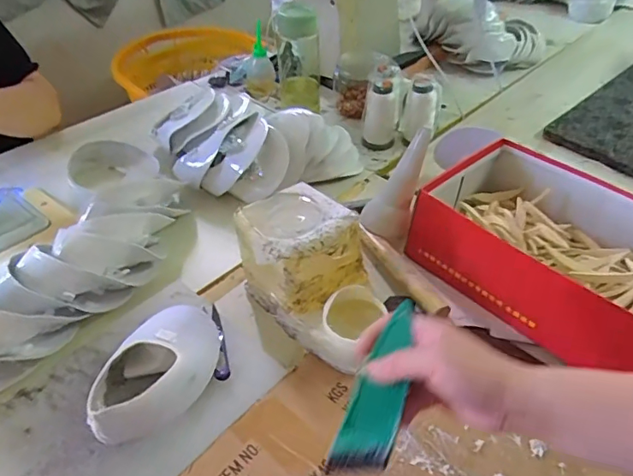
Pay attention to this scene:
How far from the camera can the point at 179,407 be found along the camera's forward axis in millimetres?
473

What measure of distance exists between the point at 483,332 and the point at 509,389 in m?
0.231

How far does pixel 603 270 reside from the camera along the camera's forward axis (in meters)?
0.585

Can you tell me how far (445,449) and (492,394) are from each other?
14.3 cm

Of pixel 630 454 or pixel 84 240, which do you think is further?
pixel 84 240

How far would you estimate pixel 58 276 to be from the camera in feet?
1.832

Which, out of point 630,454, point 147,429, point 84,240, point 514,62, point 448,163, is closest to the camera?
point 630,454

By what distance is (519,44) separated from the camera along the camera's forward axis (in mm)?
1113

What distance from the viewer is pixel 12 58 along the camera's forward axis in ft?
2.982

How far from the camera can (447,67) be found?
1.151 metres

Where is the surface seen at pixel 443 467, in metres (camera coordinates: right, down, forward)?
(0.116, 0.208, 0.450)

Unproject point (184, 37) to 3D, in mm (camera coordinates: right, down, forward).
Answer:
(-477, -723, 1781)

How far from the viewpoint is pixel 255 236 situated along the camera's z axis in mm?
541

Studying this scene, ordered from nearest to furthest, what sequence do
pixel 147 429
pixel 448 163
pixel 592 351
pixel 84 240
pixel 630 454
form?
1. pixel 630 454
2. pixel 147 429
3. pixel 592 351
4. pixel 84 240
5. pixel 448 163

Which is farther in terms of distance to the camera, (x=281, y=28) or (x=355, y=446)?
(x=281, y=28)

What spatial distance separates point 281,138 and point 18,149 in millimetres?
509

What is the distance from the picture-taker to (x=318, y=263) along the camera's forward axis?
20.67 inches

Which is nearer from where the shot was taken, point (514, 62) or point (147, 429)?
point (147, 429)

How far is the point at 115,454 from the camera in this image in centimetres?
46.0

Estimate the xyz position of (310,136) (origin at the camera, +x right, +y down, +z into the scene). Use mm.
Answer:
(-9, -157, 765)

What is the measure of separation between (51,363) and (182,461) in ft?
0.628

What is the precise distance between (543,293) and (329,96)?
0.692 meters

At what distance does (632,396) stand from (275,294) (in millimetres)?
341
